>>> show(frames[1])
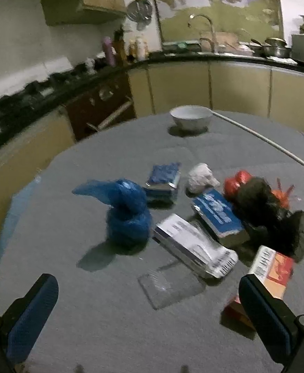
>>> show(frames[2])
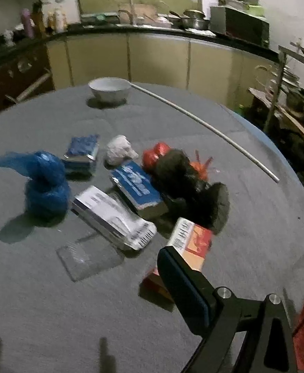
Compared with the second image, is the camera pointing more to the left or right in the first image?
left
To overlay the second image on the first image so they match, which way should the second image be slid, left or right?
right
